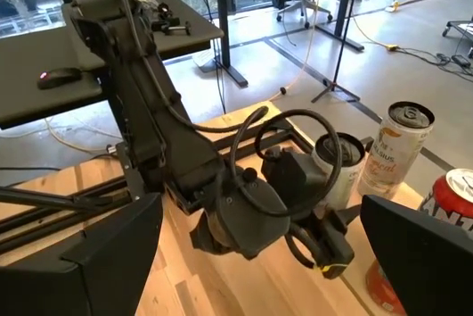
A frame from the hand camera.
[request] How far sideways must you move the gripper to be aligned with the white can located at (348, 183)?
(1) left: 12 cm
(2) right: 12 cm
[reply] 2
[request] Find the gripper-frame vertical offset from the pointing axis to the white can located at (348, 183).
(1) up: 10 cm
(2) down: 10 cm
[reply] 2
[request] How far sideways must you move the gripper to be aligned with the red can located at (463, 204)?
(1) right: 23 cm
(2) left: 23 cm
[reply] 1
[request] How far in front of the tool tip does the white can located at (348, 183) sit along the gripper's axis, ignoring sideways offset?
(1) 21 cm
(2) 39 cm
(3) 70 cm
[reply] 1
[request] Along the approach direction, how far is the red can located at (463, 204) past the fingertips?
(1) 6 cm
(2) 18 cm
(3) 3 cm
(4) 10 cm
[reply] 2
